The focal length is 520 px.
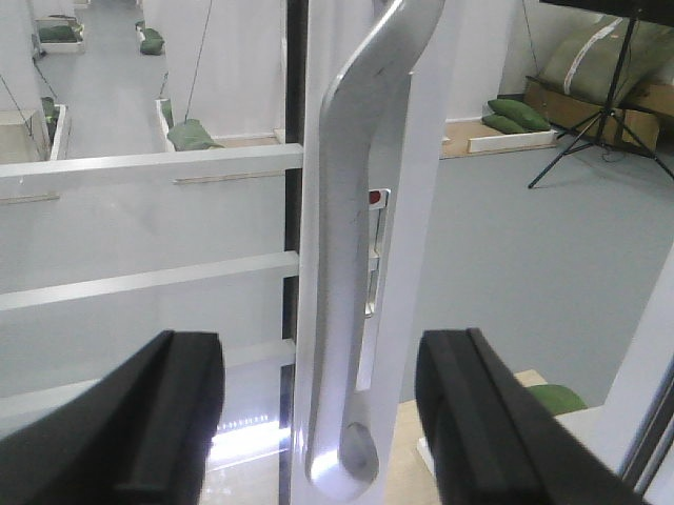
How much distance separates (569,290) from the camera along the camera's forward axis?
1493 millimetres

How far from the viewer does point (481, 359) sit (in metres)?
0.099

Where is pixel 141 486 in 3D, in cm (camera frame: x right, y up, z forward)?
(-2.5, -3.6, 7.3)

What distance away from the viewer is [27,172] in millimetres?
261

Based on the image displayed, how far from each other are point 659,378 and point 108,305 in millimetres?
556

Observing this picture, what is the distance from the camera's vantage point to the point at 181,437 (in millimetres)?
82

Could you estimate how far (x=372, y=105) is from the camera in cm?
23.8

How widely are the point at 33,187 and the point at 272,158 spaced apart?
0.410ft

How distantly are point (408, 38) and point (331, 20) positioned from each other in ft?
0.176

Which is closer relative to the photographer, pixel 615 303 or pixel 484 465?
pixel 484 465

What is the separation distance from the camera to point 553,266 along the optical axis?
5.278ft

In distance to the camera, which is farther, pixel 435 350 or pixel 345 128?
pixel 345 128

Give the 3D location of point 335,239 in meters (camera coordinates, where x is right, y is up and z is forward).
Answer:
(0.005, -0.005, 0.255)

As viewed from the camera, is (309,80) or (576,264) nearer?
(309,80)

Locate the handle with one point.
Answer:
[341, 263]

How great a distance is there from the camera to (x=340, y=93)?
0.233 metres

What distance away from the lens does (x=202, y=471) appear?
0.315ft
